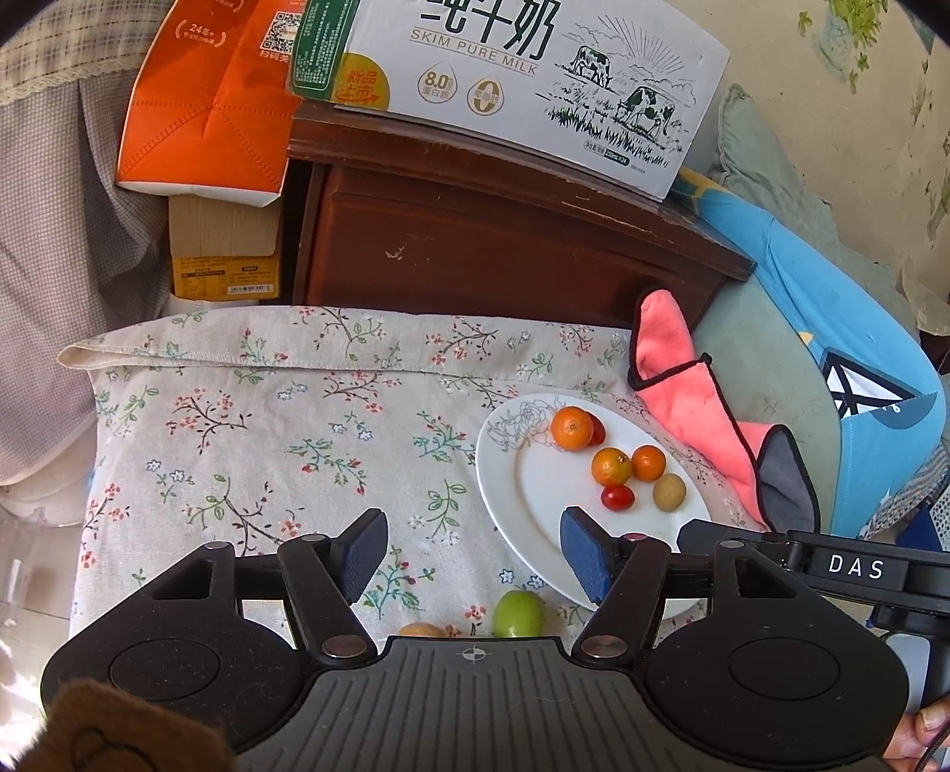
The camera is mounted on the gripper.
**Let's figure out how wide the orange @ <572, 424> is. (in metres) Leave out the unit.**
0.033

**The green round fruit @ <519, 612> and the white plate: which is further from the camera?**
white plate

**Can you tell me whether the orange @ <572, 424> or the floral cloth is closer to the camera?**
floral cloth

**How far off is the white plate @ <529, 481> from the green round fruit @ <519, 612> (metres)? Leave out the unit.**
0.109

